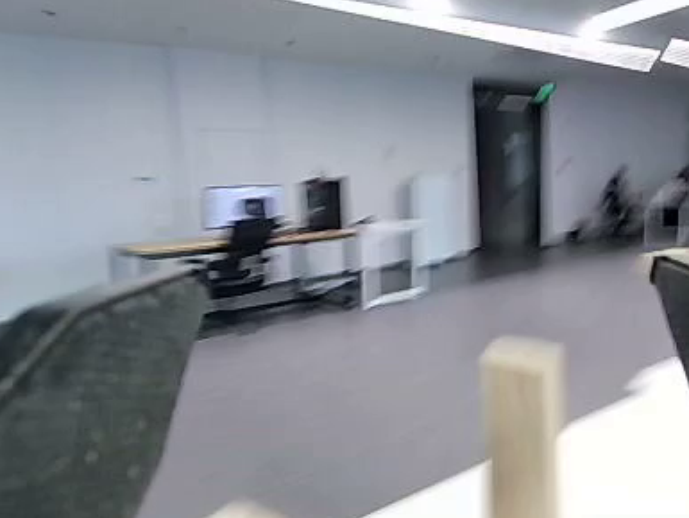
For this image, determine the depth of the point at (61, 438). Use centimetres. 6.3 cm
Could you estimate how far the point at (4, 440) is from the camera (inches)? 2.2 in
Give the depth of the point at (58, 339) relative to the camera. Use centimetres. 6.4 cm
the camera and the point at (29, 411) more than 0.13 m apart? no
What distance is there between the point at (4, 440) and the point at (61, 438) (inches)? 0.3 in
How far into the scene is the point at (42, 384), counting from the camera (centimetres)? 6.1 cm
